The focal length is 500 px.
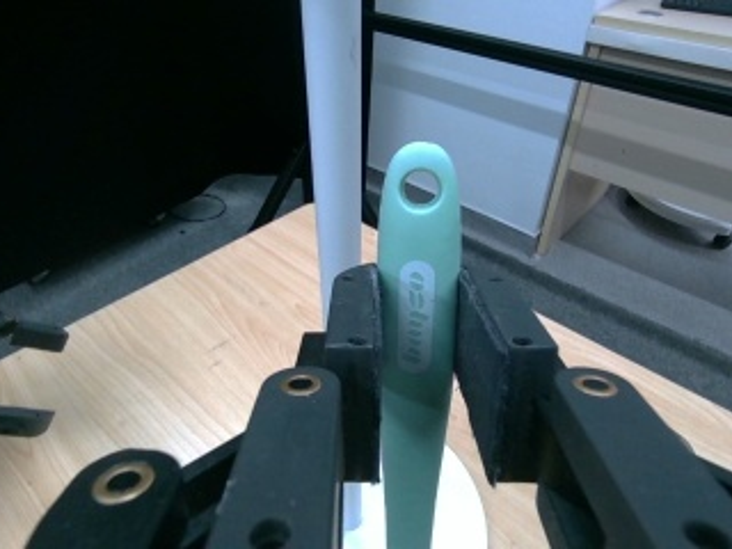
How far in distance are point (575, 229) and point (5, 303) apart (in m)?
1.83

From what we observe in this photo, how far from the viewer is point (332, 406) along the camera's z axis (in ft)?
0.21

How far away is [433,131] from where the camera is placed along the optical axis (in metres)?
1.67

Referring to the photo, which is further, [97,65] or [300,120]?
[300,120]

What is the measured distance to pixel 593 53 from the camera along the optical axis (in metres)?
1.22

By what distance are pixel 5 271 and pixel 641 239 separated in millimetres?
1970

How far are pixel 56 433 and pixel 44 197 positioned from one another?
1112 millimetres

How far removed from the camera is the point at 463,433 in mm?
453

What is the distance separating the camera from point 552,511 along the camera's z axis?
2.72 inches

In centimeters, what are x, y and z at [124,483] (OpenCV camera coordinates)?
(-2.7, 2.4, 5.7)

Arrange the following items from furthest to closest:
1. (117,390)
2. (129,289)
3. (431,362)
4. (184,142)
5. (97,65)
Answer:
(184,142), (129,289), (97,65), (117,390), (431,362)

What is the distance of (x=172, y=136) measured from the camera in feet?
5.11

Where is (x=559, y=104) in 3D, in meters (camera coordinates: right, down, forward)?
(0.529, -0.466, 1.344)

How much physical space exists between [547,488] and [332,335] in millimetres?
39

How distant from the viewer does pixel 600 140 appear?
1.35 meters

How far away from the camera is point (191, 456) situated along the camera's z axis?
43.3 cm

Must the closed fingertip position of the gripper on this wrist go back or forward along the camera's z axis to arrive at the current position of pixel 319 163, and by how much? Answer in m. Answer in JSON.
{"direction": "forward", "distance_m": 0.073}

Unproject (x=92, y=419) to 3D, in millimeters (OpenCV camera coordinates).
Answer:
(-253, 135, 462)

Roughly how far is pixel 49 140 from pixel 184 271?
928mm

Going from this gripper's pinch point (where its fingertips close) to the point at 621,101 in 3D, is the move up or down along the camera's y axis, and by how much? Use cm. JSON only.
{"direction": "up", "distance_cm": 45.4}

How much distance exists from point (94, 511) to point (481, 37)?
122.8cm

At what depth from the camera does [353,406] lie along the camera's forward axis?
7.7cm

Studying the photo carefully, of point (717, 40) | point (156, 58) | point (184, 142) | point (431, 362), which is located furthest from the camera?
point (184, 142)

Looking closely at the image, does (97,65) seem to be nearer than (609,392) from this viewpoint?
No

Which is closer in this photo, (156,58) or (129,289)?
(156,58)

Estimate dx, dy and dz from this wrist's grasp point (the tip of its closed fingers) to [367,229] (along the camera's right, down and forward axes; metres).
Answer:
(-0.009, -0.070, 0.597)

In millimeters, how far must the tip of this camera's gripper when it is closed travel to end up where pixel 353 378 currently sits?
40
